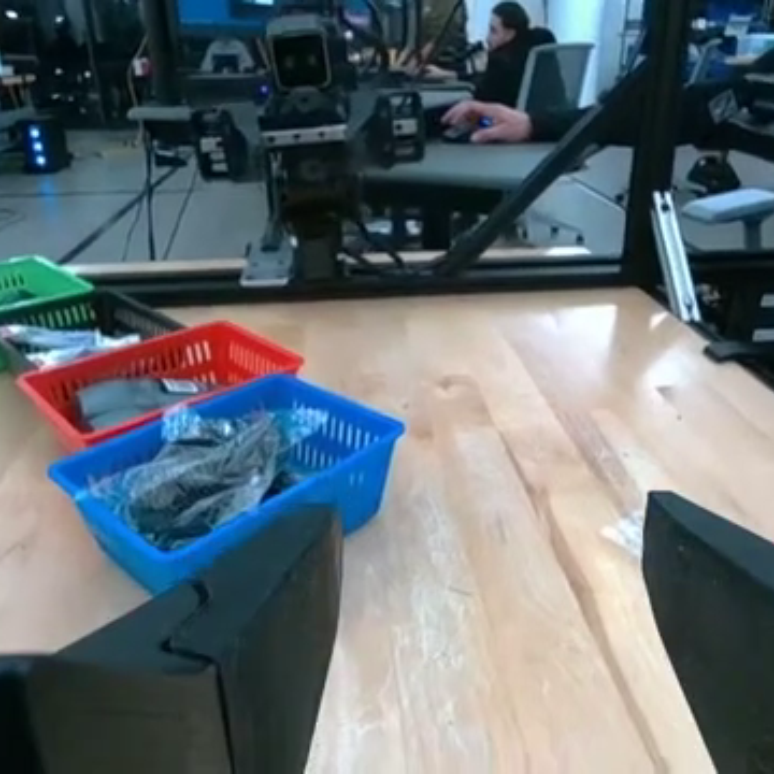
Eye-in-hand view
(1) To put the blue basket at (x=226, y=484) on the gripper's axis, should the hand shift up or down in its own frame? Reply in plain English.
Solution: You'd move down.
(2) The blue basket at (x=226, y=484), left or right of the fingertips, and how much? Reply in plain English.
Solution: 4.2 inches left, roughly.
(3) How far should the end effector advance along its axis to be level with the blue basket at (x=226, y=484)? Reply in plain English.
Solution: Approx. 8.1 inches.
